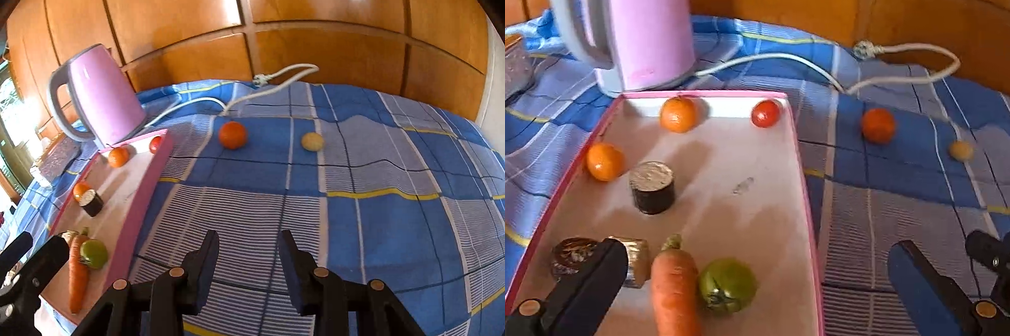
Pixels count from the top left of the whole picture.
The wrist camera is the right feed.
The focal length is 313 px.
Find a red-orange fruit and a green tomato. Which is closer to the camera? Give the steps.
Red-orange fruit: at (878, 125), depth ≈ 31.3 cm
Green tomato: at (726, 285), depth ≈ 16.0 cm
Depths: 16.0 < 31.3
Closer: green tomato
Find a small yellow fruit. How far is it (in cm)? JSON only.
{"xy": [961, 149], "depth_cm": 30.8}
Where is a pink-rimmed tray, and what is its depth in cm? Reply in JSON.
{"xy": [800, 197], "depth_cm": 22.6}
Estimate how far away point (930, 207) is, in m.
0.257
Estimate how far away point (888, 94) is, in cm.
41.0
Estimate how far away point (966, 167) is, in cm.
30.8
